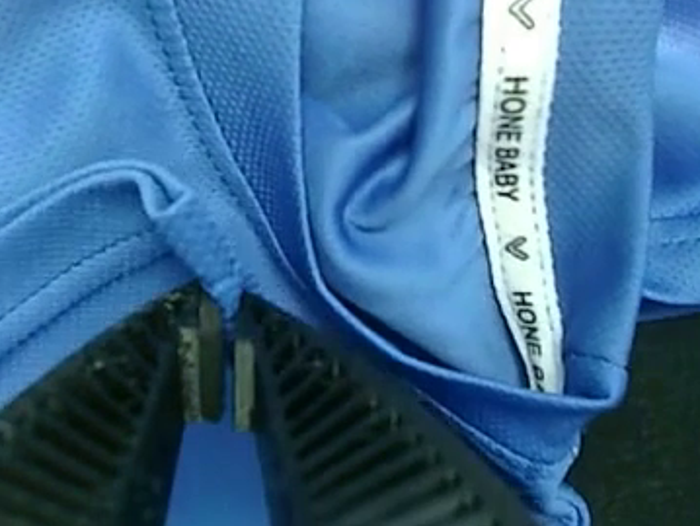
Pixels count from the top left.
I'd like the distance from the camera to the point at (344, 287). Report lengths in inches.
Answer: Around 5.5 inches.
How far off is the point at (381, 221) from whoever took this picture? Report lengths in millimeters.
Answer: 138 millimeters from the camera.
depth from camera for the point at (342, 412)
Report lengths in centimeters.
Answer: Approximately 10.8 centimeters.
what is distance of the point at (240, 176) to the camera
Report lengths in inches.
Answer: Around 5.3 inches.
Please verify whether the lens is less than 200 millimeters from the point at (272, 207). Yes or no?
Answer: yes
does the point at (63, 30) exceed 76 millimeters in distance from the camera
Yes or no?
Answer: yes
